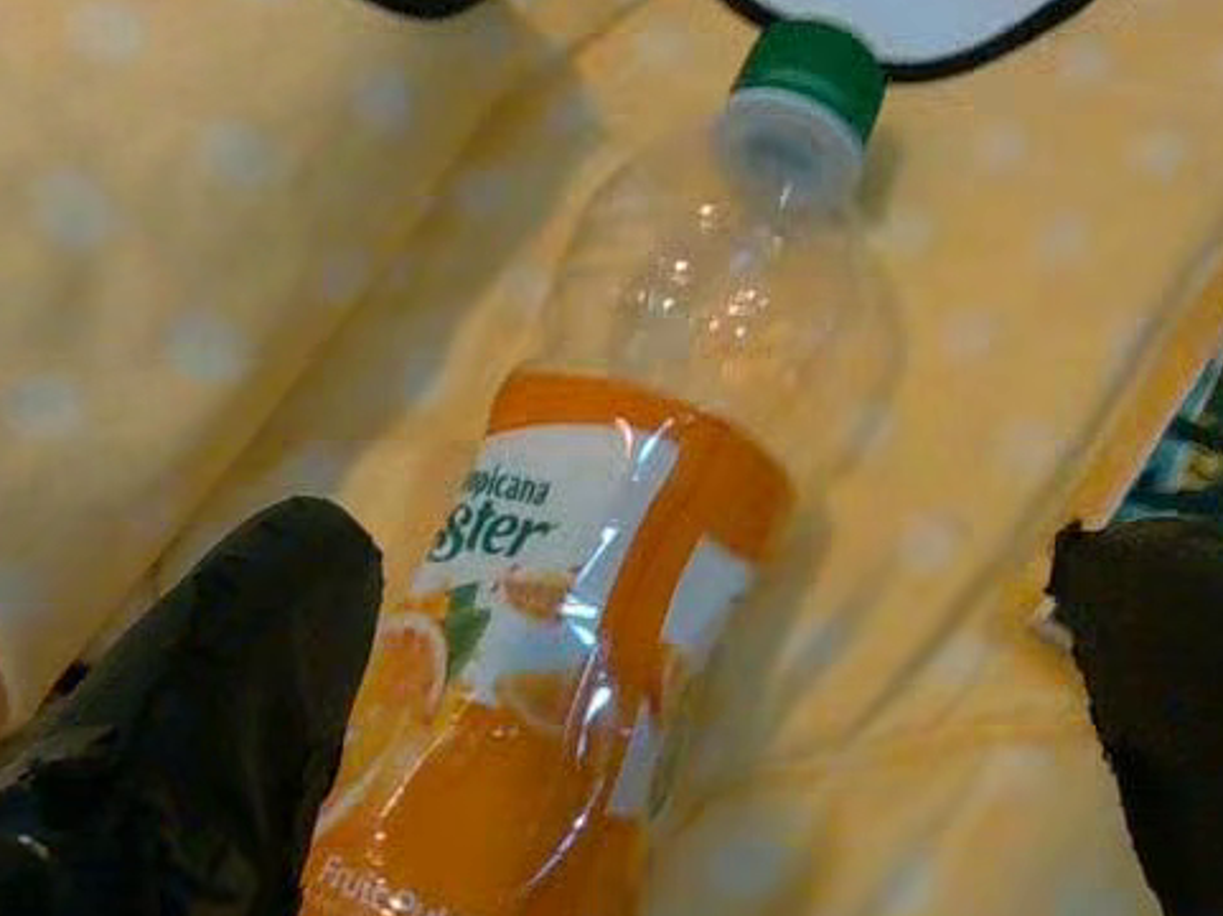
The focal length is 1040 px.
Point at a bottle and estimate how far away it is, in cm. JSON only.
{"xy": [703, 377], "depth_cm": 19.9}
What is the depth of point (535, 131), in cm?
22.5
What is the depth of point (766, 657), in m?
0.19
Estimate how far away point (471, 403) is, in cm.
20.6
